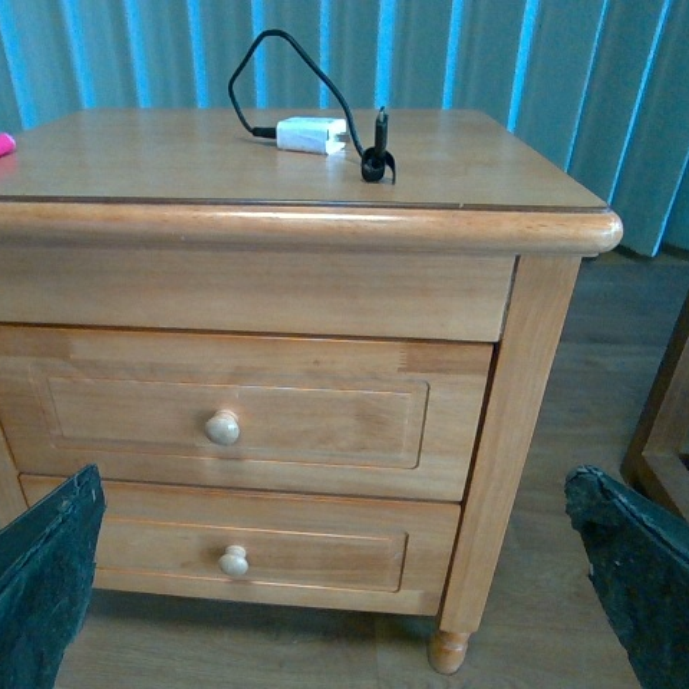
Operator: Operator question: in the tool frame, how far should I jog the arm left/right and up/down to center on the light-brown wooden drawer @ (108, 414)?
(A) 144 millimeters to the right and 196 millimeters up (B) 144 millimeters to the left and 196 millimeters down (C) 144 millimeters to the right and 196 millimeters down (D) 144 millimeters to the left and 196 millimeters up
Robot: B
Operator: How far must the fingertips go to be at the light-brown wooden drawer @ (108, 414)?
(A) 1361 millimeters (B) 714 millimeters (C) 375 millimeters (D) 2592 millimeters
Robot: C
